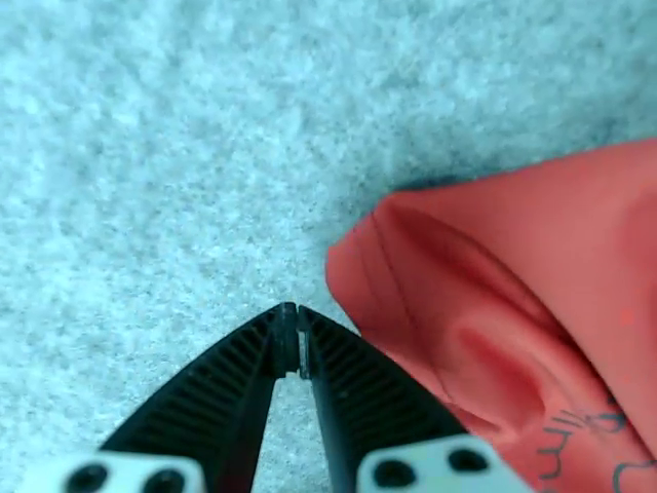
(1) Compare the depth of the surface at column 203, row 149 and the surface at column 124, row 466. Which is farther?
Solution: The surface at column 203, row 149.
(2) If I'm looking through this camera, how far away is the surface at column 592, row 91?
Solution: Approximately 10.1 cm.
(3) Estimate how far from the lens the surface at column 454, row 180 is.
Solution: Approximately 11.3 cm.
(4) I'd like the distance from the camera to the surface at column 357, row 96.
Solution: Approximately 10.3 cm.
